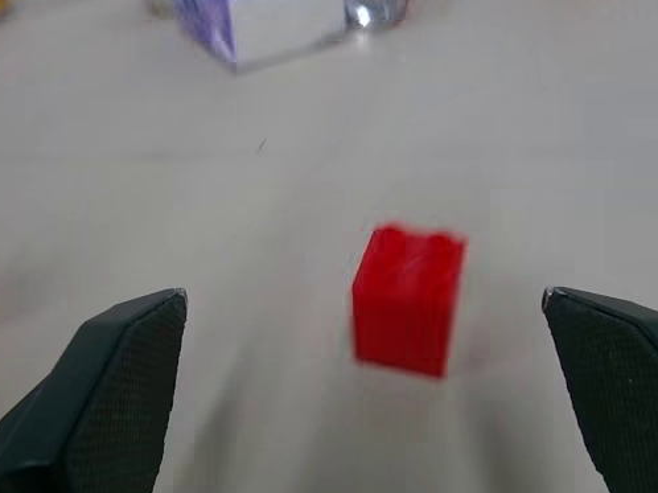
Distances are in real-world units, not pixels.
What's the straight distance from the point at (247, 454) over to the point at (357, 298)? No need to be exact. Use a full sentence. The vector from the point at (247, 454) to the point at (357, 298) has a length of 5cm.
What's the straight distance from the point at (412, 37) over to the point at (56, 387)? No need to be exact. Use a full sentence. The vector from the point at (412, 37) to the point at (56, 387) has a length of 34cm.
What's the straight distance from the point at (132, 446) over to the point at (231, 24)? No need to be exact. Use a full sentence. The vector from the point at (132, 446) to the point at (231, 24) has a length of 34cm.
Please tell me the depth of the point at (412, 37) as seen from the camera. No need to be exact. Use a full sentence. The estimated depth of the point at (412, 37) from the camera is 35cm.
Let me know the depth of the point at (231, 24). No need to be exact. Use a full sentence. The picture puts the point at (231, 24) at a depth of 35cm.
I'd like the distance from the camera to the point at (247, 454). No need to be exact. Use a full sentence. From the lens, the point at (247, 454) is about 14cm away.
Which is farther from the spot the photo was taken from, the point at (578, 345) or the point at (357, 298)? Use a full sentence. Measured from the camera, the farther of the point at (578, 345) and the point at (357, 298) is the point at (357, 298).
